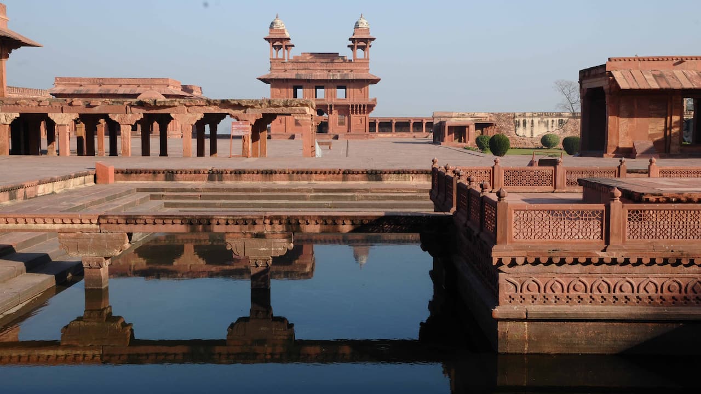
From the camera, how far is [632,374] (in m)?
6.16

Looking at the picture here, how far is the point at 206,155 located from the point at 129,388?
21914mm

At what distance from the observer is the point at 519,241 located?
6219mm

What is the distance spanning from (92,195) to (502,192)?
9.08 m

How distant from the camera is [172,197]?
14.0 metres

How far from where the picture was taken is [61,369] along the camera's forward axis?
6.56m

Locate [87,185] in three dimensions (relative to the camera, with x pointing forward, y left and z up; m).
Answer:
(14.52, 5.61, 0.24)

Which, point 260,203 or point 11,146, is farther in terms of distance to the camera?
point 11,146

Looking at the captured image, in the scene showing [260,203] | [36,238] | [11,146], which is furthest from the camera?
[11,146]

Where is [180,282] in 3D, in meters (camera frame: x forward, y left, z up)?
(9.80, 2.45, -1.23)

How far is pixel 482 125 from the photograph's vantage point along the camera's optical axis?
43781 mm

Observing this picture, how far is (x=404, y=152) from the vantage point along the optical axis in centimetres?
2791

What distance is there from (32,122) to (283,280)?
58.2 feet

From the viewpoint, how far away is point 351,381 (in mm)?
6238

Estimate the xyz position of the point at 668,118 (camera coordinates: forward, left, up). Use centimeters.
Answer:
(2128, -995, 246)

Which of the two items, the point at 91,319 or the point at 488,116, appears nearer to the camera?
the point at 91,319

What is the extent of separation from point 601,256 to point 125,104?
17333mm

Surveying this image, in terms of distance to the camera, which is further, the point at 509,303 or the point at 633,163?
the point at 633,163

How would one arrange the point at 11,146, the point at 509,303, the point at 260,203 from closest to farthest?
the point at 509,303, the point at 260,203, the point at 11,146

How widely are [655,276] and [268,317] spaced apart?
4340 mm

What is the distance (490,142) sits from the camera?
32.8 meters

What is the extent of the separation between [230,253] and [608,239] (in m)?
6.93

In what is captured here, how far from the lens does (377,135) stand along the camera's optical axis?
165 ft
